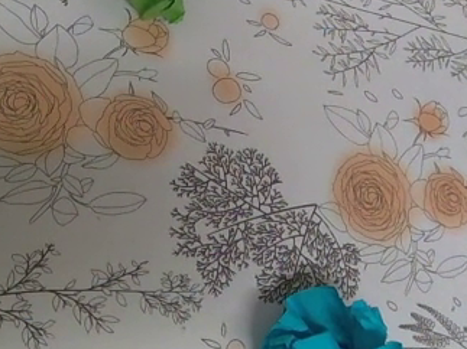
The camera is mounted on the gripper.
Question: whether pixel (284, 20) is farther from the viewer than pixel (185, 250)
True or false?
Answer: True.

Question: Need depth of pixel (457, 163) from the camera. (in millimeters) Just the number.
Answer: 270

Question: Say the depth of pixel (295, 290). (in millimeters) Just the number.
Answer: 218

